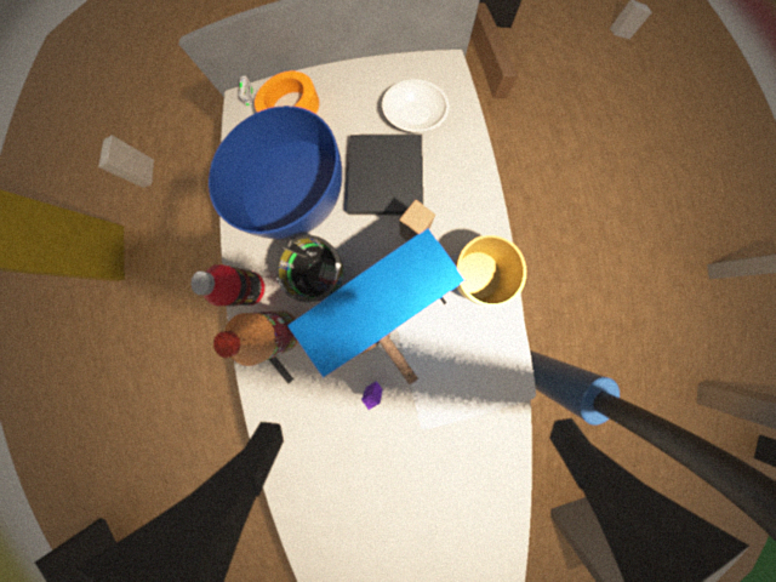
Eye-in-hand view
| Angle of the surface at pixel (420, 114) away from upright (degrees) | 90 |
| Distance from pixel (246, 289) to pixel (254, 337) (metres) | 0.11 |
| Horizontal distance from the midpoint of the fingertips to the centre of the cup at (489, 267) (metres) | 0.15 |
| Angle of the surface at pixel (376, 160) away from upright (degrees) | 90 |
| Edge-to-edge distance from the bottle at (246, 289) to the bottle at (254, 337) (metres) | 0.03 |
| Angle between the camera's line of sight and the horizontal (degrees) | 87 |
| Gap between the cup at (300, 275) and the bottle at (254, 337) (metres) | 0.04 |
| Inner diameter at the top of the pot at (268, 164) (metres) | 0.20 |
